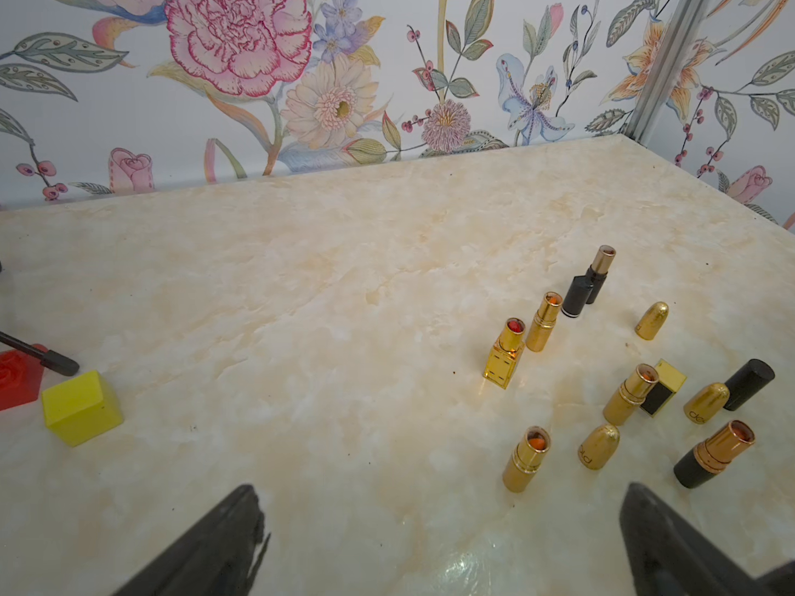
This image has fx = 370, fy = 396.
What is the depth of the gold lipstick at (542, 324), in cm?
34.7
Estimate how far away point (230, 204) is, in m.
0.461
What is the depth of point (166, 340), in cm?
31.8
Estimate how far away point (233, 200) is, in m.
0.467
